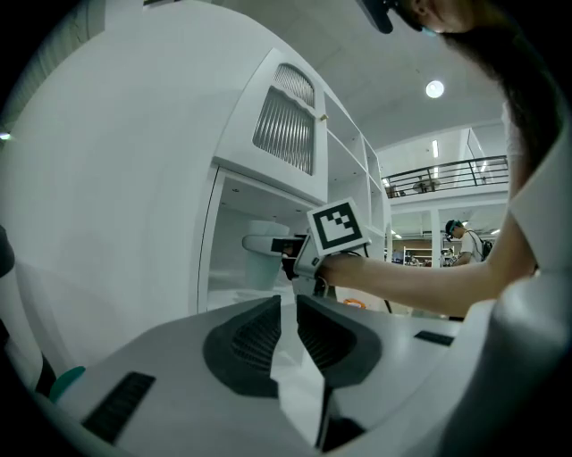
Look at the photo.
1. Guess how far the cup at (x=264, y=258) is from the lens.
22.0 centimeters
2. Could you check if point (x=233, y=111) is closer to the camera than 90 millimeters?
no
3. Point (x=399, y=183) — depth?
374.8 centimeters
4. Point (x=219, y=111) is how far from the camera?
19.8 centimeters
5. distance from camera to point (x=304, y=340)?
9.1 centimeters
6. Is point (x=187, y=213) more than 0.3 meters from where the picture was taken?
no
